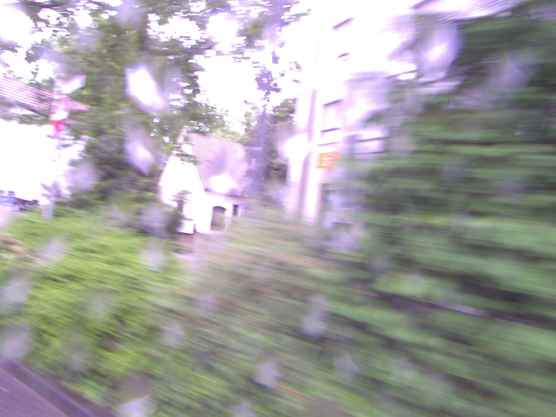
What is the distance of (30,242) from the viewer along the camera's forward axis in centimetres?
389

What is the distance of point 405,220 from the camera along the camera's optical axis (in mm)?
2134

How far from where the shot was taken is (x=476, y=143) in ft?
5.98

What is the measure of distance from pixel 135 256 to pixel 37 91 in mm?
5394

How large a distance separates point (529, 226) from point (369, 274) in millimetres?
813

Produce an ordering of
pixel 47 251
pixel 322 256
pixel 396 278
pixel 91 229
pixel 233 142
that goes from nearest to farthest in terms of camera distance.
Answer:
pixel 396 278 < pixel 322 256 < pixel 47 251 < pixel 91 229 < pixel 233 142

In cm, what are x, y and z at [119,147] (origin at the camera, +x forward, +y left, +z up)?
(623, 273, 100)

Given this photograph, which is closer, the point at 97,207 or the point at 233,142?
the point at 97,207

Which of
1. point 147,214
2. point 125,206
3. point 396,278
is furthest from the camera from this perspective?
point 125,206

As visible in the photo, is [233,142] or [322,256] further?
[233,142]

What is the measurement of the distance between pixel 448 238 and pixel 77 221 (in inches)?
185

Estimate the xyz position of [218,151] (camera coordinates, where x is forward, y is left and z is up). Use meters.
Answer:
(39.02, 6.40, 5.75)

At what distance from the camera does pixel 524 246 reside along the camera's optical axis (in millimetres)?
1542

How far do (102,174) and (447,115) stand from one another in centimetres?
556

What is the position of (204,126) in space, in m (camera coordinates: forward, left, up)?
(7.39, 1.49, 1.57)

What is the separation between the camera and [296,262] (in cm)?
226

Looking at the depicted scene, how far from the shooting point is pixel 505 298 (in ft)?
5.63

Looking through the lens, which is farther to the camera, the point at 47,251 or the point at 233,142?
the point at 233,142

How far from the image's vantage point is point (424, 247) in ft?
6.25

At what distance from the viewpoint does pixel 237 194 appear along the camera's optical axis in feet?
120

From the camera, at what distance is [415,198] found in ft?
7.23

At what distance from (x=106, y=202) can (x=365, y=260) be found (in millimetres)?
4980

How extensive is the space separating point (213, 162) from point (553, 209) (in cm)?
3686
